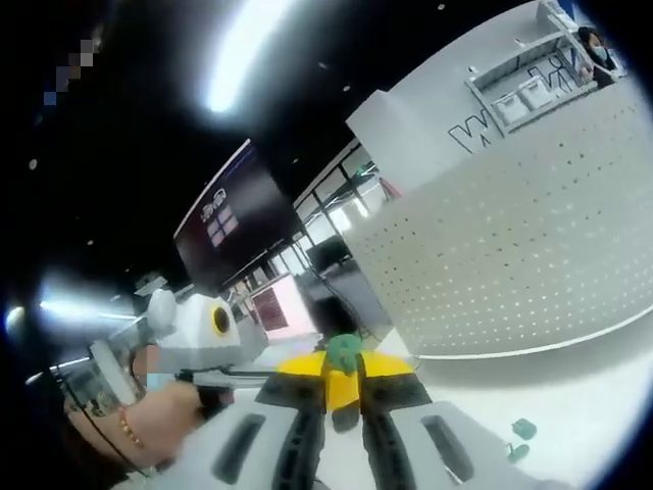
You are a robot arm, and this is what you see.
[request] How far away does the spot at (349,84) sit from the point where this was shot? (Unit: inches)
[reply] 81.9 in.
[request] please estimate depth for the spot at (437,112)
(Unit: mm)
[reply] 2077 mm.
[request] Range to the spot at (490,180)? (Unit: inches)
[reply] 9.0 in.
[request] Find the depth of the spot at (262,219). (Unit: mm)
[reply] 591 mm.
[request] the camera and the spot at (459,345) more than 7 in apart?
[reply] Yes.
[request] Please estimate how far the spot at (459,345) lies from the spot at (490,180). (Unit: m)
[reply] 0.333 m.
